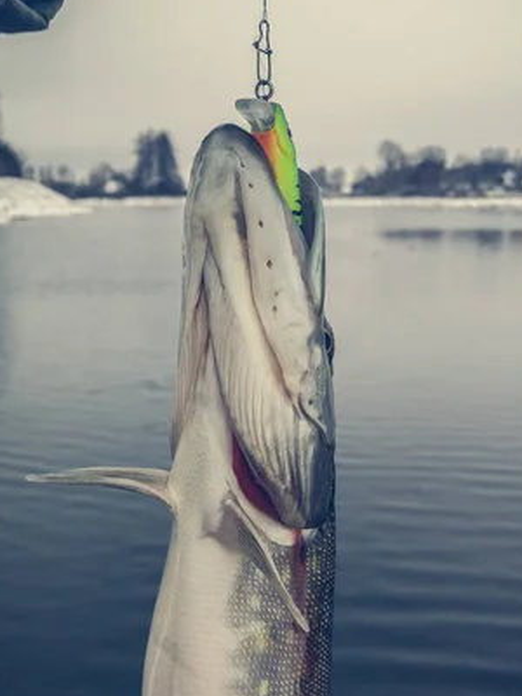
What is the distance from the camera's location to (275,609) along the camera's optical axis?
277cm

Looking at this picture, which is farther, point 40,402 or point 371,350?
point 371,350

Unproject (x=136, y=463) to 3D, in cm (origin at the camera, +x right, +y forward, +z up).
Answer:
(-155, 1158, -144)

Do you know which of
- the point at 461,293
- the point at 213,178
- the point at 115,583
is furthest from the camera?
the point at 461,293

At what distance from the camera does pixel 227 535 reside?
2697mm

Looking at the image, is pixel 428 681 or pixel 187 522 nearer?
pixel 187 522

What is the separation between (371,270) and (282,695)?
35.0 m

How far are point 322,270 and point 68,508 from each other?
8201mm

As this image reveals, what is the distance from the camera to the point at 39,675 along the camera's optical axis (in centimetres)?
674

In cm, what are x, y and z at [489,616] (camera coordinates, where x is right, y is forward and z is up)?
(191, 759, -224)

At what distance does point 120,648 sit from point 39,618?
3.17ft

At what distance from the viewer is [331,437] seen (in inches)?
107

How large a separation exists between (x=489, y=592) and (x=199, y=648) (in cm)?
591

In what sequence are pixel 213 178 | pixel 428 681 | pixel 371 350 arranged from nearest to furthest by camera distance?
1. pixel 213 178
2. pixel 428 681
3. pixel 371 350

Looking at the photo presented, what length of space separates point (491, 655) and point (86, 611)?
3333 millimetres

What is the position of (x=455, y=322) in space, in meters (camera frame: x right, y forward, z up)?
(4.98, 23.82, 0.65)

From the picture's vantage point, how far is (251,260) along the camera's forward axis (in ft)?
8.24

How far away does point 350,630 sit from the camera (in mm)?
7329

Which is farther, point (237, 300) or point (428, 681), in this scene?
point (428, 681)

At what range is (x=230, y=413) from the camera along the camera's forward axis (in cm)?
261

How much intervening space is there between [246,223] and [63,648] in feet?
18.1

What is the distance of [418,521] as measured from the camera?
32.1 ft

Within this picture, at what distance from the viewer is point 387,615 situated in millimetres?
7590
